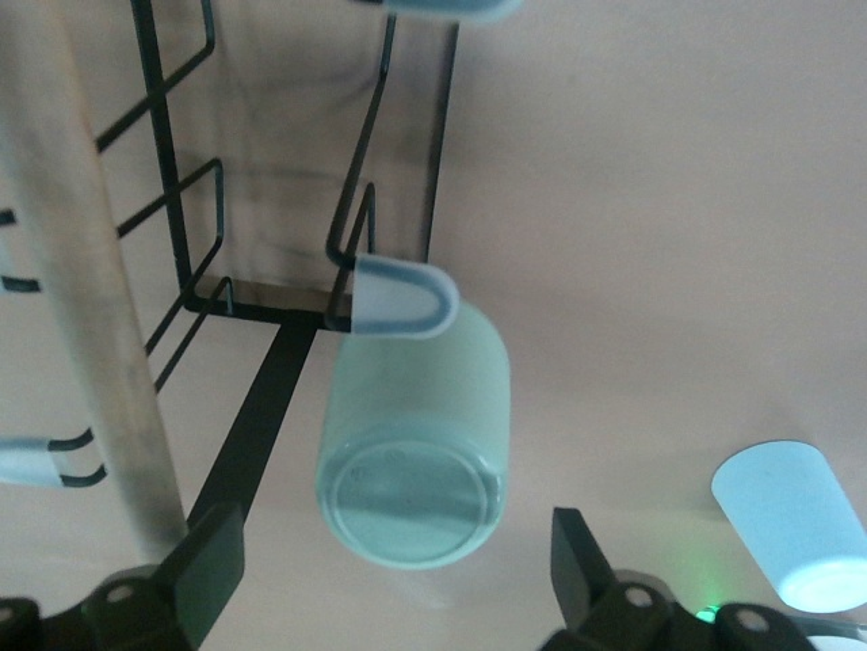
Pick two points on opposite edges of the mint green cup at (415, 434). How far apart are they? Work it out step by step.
Actual size ≈ 6.5 cm
Edge pixels: (325, 431), (509, 439)
Apparent size = √((509 - 325)² + (439 - 431)²) = 184 px
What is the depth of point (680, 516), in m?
0.402
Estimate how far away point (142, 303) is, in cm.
30.2
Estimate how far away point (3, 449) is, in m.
0.149
